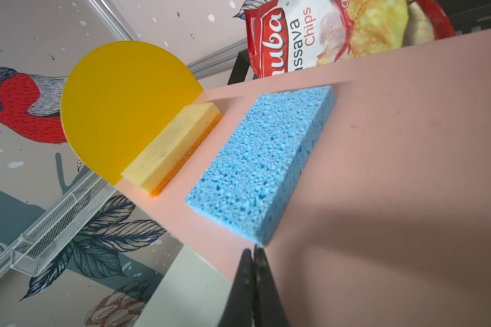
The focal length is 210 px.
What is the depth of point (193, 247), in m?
0.140
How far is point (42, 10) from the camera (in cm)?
51.1
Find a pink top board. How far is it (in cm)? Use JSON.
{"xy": [422, 150], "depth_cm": 10.6}
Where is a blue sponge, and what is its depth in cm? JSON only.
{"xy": [262, 163], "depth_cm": 14.0}
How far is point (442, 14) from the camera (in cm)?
18.9
